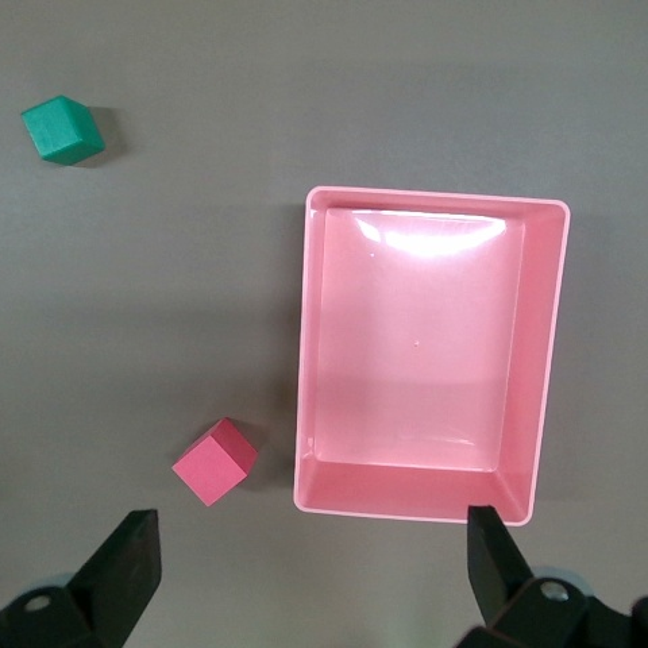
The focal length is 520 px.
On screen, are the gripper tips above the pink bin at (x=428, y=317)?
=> No
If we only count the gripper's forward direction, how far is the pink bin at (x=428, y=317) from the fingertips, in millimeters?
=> 428 mm
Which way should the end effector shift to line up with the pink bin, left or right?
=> Right
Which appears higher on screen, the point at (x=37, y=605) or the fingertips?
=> The fingertips
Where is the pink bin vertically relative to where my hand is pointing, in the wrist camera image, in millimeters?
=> Up by 19 mm
